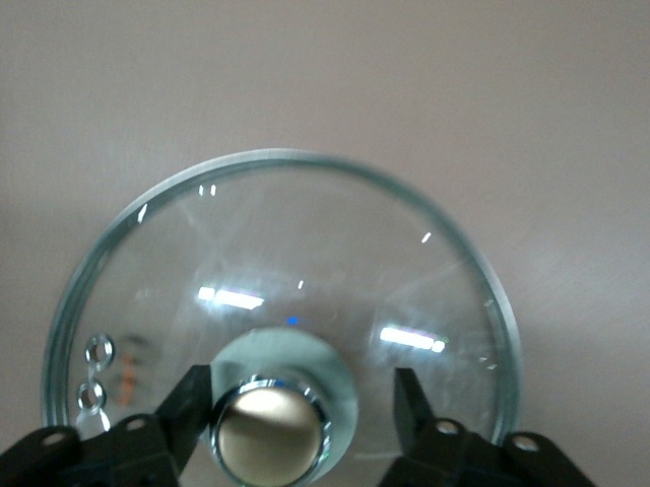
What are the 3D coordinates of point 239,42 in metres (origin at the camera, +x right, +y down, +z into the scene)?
(-0.048, -0.111, 0.211)

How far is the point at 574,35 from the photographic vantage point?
0.720 feet

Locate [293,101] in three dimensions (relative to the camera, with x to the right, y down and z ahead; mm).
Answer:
(-19, -78, 211)

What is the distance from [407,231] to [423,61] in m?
0.095

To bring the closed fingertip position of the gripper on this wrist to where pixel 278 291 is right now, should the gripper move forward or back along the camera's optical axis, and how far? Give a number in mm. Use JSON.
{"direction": "forward", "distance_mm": 43}

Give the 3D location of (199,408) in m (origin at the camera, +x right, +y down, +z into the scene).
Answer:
(-0.046, 0.058, 0.142)

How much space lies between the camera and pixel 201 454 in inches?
7.96

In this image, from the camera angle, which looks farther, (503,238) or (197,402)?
(503,238)

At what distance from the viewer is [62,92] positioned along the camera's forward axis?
20.6cm

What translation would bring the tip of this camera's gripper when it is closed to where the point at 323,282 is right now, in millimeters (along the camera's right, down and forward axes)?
(8, -44, 44)

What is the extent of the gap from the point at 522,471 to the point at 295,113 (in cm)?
18.4

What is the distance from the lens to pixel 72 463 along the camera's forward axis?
0.329 feet

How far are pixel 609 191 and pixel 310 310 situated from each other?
179 mm

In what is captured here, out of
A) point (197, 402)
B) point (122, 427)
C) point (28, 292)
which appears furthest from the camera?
point (28, 292)

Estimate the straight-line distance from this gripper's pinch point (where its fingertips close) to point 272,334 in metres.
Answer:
0.031

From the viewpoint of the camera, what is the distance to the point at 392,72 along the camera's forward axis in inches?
8.43

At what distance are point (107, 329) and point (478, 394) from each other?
0.199 meters

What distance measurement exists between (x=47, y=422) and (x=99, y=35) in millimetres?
204

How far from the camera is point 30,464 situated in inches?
3.62

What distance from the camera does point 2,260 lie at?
202 mm

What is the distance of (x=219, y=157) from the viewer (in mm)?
208

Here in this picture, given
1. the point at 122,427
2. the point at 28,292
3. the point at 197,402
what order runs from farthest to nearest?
the point at 28,292 → the point at 197,402 → the point at 122,427

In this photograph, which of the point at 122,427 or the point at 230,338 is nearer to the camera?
the point at 122,427

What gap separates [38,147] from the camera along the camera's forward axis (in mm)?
204

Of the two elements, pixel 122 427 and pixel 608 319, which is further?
pixel 608 319

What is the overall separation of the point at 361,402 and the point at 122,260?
145 mm

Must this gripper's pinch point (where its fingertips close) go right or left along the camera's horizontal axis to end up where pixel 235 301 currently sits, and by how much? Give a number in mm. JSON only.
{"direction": "left", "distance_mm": 38}
